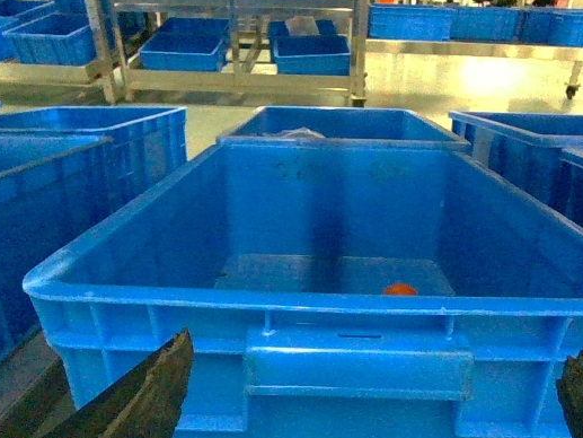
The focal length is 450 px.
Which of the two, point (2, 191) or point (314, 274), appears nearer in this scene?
point (2, 191)

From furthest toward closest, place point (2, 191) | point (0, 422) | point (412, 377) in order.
1. point (2, 191)
2. point (0, 422)
3. point (412, 377)

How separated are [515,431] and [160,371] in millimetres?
205

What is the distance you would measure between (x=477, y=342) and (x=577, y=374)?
0.120 meters

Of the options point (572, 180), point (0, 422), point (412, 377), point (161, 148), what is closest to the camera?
point (412, 377)

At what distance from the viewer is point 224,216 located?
1.997 ft

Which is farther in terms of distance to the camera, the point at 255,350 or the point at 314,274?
the point at 314,274

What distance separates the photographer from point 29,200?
46.5 centimetres

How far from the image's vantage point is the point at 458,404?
0.695ft

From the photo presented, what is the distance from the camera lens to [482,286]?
43.5 centimetres

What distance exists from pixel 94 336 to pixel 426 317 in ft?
0.511

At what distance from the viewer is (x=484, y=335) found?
0.657ft

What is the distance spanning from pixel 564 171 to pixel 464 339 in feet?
1.649

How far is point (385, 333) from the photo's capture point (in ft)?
0.652

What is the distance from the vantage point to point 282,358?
0.647 feet

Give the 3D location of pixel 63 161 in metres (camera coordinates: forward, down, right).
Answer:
(0.529, -0.063, -0.255)

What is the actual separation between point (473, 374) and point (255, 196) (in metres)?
0.442

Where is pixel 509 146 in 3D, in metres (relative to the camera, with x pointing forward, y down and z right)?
(0.720, -0.119, 0.354)

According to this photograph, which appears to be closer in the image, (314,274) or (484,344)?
(484,344)

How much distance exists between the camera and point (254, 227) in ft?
2.060

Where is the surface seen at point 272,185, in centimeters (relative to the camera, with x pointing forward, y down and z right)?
(61.0, -4.3, -2.5)

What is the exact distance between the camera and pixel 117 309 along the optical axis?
20.9 cm

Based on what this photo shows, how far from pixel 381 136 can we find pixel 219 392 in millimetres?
890
